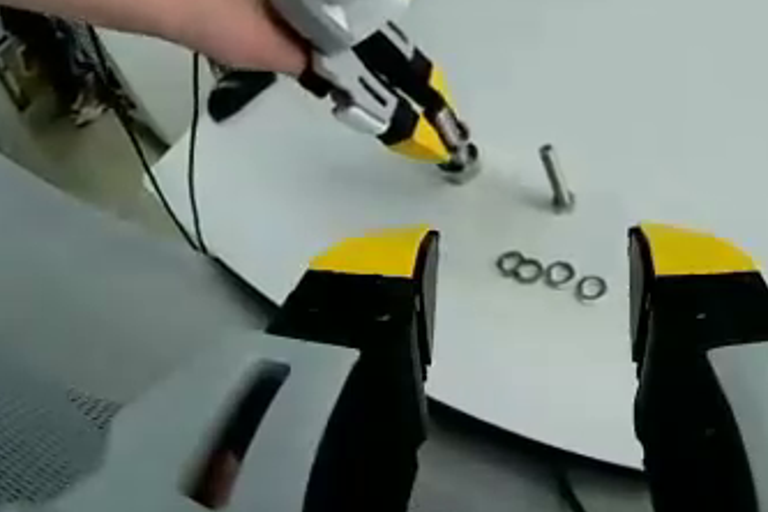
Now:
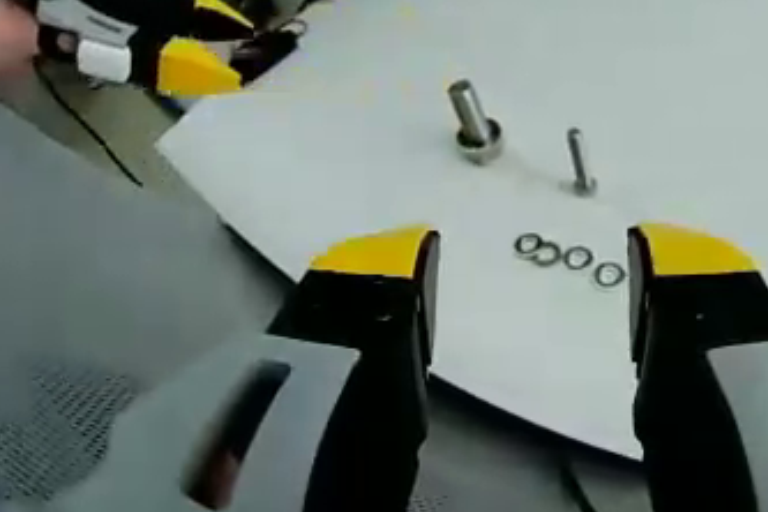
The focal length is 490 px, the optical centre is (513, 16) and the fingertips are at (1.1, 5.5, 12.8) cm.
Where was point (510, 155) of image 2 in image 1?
[488, 175]
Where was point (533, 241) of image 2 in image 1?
[515, 258]
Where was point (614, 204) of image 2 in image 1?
[590, 218]
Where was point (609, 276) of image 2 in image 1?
[592, 289]
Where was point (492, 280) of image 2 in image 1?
[475, 299]
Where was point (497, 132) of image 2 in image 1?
[473, 153]
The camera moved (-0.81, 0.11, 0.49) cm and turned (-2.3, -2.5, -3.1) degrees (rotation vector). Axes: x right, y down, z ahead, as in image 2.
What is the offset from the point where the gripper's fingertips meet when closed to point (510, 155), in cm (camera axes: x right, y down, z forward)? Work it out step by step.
Same point in image 1: (488, 175)
Lens distortion: small
Corrected for the turn = (488, 175) rotated by (2.3, 2.5, 3.1) degrees = (502, 152)
Parallax in x = 502 − 510 = -8 px, too small to triangulate
Estimated depth ≈ 36.8 cm
Right of the camera ≈ -0.2 cm
Down from the camera ≈ 10.8 cm
From the fingertips = (right, down, depth) − fingertips = (-0.2, 10.8, 36.8) − (1.1, 5.5, 12.8) = (-1.3, 5.3, 24.0) cm
Would closing now pinch that exact spot? no
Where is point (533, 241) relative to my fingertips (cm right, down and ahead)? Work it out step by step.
Same point in image 1: (515, 258)
Lens distortion: too large to triangulate
Estimated depth ≈ 29.6 cm
Right of the camera ≈ 1.3 cm
Down from the camera ≈ 14.7 cm
From the fingertips = (right, down, depth) − fingertips = (1.3, 14.7, 29.6) − (1.1, 5.5, 12.8) = (0.2, 9.2, 16.8) cm
Would closing now pinch that exact spot? no
